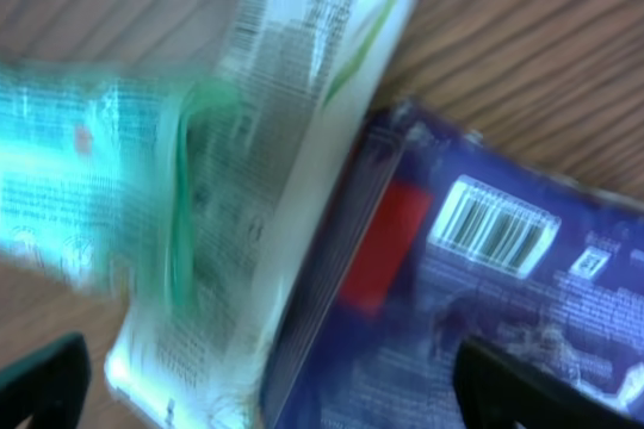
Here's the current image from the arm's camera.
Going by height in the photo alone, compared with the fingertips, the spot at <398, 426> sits lower.
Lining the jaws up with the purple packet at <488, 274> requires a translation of 65 millimeters to the right and 6 millimeters up.
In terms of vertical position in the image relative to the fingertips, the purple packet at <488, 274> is further up.
